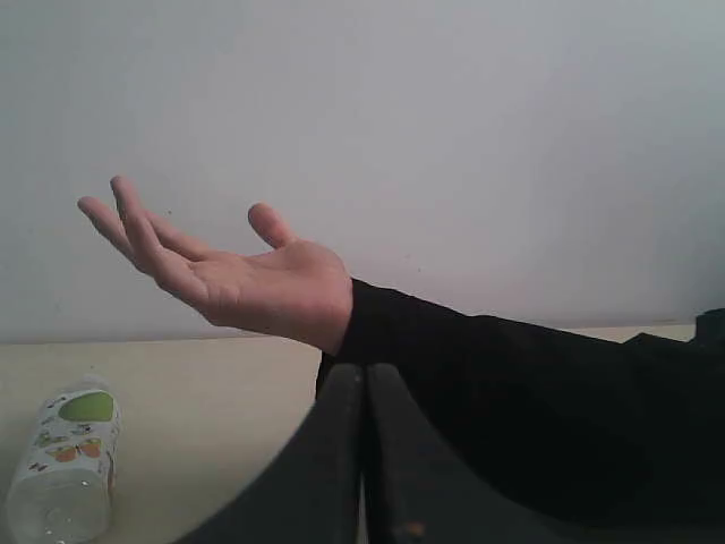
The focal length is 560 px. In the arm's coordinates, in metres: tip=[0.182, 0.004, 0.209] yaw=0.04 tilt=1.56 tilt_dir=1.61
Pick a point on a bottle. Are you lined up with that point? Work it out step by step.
Bottle: at (59, 498)
Where the gripper would land if lowered vertically: below the picture
Offset right in the picture ≈ -0.208 m
Offset up in the picture ≈ 0.195 m
Picture right, in the arm's axes = (cos(yaw), sin(yaw)) = (cos(0.04), sin(0.04)) = (0.999, 0.040)
Picture up, in the arm's axes = (-sin(yaw), cos(yaw)) = (-0.040, 0.999)
Move = offset right × picture right + offset up × picture up = -0.208 × (0.999, 0.040) + 0.195 × (-0.040, 0.999) = (-0.216, 0.186) m
New position = tip + move = (0.182, 0.004) + (-0.216, 0.186) = (-0.034, 0.190) m
Distance to move = √((-0.216)² + 0.186²) = 0.285 m
Lined up (within 0.02 m)? 0.285 ≥ 0.02, so no
